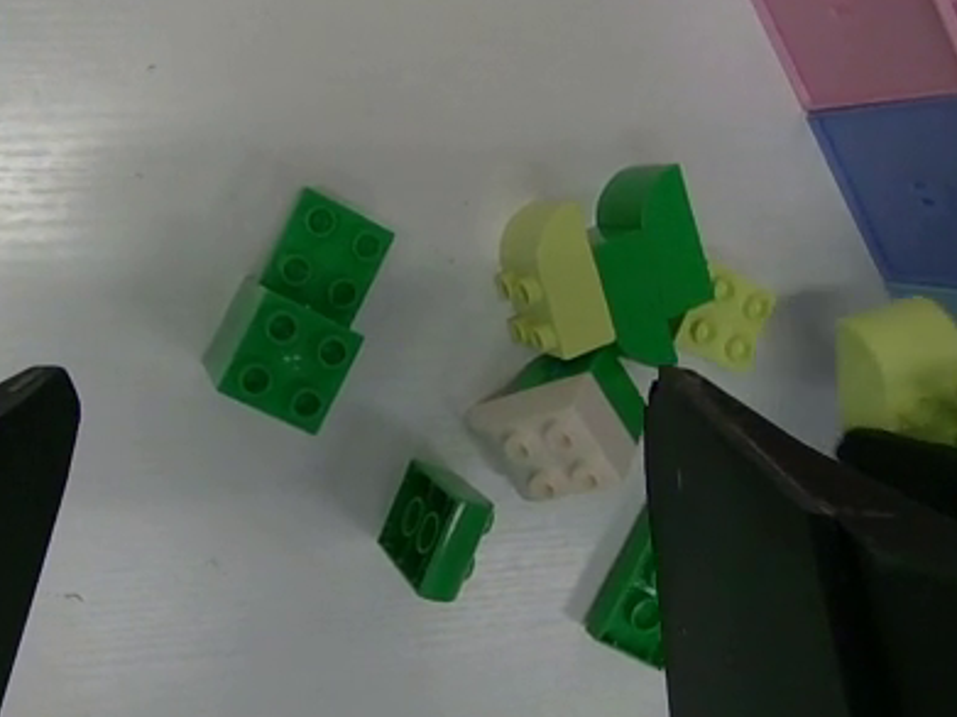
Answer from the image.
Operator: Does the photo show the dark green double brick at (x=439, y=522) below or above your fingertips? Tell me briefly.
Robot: In the photo, the dark green double brick at (x=439, y=522) is below the fingertips.
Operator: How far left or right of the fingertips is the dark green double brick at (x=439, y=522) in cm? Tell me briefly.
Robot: 2.8 cm to the right to line up with the dark green double brick at (x=439, y=522).
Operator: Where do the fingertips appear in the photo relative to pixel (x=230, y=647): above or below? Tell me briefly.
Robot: In the photo, the fingertips are above pixel (x=230, y=647).
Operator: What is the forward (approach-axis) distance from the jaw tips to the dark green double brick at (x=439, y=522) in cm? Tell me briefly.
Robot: Around 4.9 cm to go.
